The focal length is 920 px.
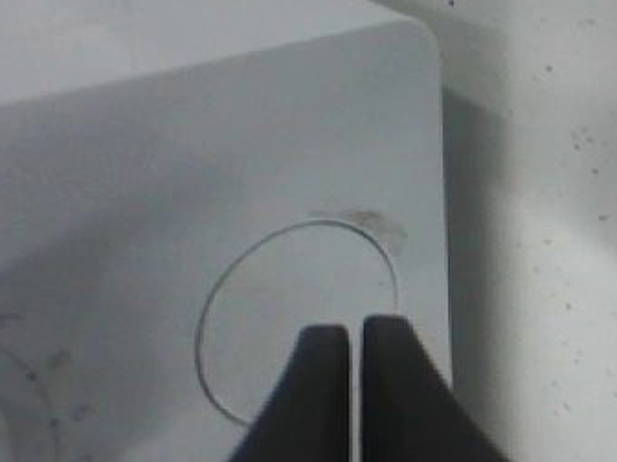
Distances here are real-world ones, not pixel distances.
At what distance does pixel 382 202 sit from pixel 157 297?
38 mm

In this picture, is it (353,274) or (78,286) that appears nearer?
(78,286)

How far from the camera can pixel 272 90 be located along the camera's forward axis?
0.131m

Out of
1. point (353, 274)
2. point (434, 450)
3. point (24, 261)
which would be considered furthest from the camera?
point (353, 274)

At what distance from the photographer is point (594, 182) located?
141 millimetres

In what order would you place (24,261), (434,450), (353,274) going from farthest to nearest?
(353,274)
(24,261)
(434,450)

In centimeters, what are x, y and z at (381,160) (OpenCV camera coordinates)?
(1.1, -1.1, 14.2)

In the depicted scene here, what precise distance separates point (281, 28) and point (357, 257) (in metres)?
0.038

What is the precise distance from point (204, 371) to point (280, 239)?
0.023m

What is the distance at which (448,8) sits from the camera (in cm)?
16.3

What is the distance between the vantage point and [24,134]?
117mm

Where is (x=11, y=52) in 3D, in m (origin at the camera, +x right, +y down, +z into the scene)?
(-0.044, -0.027, 0.136)

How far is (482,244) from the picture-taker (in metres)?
0.173

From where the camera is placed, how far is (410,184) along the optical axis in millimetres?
146

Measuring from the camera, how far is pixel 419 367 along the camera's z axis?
10.3cm

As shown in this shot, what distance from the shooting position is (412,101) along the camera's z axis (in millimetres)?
141

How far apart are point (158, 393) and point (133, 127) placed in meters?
0.041

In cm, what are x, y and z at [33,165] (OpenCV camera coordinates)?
(-3.5, -0.8, 11.8)

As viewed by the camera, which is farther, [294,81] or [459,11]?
[459,11]

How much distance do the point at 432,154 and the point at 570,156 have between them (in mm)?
22

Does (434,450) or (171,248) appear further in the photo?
(171,248)

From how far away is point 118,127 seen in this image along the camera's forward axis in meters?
0.121

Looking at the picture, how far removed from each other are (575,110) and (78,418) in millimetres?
87
